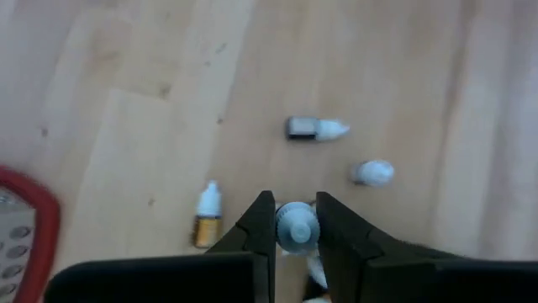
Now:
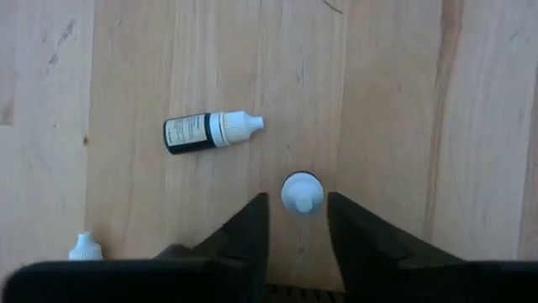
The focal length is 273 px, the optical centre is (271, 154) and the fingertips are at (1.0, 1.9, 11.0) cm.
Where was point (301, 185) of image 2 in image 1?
[379, 167]
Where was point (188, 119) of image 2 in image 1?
[306, 119]
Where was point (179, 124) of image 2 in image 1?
[299, 121]
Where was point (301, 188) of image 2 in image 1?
[379, 169]
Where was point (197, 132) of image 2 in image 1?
[309, 129]
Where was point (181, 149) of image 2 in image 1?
[296, 137]
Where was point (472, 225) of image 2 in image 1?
[454, 217]
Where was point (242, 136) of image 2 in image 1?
[334, 137]
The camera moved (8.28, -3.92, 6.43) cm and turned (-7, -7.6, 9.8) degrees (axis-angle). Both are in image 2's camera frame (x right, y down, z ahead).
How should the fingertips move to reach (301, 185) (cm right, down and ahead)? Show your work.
Same point in image 1: (379, 167)
Lens distortion: small
Corrected for the turn = (379, 167) rotated by (7, 7.6, -9.8) degrees = (422, 110)
Disparity in x = 422 - 301 = 121 px
Pixels from centre = 422 - 271 = 151 px
Depth = (focal length * move right - pixels from centre * move ahead) / disparity = (273 * 8.28 - 151 * 6.43) / 121 = (2260.44 - 970.93) / 121 = 1289.51 / 121 = 10.7 cm
Right of the camera = (x - centre x) * depth / focal length = (301 - 271) * 10.7 / 273 = 1.2 cm
Down from the camera = (y - centre y) * depth / focal length = (185 - 154) * 10.7 / 273 = 1.2 cm
Offset = (right, down, depth) - fingertips = (1.2, 1.2, 10.7) - (1.0, 1.9, 11.0) = (0.2, -0.7, -0.3) cm
Between the fingers? yes
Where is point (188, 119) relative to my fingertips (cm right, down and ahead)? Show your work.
Same point in image 1: (306, 119)
Lens distortion: small
Corrected for the turn = (306, 119) rotated by (7, 7.6, -9.8) degrees = (335, 74)
Disparity in x = 335 - 188 = 147 px
Pixels from centre = 335 - 271 = 64 px
Depth = (focal length * move right - pixels from centre * move ahead) / disparity = (273 * 8.28 - 64 * 6.43) / 147 = (2260.44 - 411.52) / 147 = 1848.92 / 147 = 12.6 cm
Right of the camera = (x - centre x) * depth / focal length = (188 - 271) * 12.6 / 273 = -3.8 cm
Down from the camera = (y - centre y) * depth / focal length = (119 - 154) * 12.6 / 273 = -1.6 cm
Offset = (right, down, depth) - fingertips = (-3.8, -1.6, 12.6) - (1.0, 1.9, 11.0) = (-4.8, -3.5, 1.6) cm
Between the fingers? no
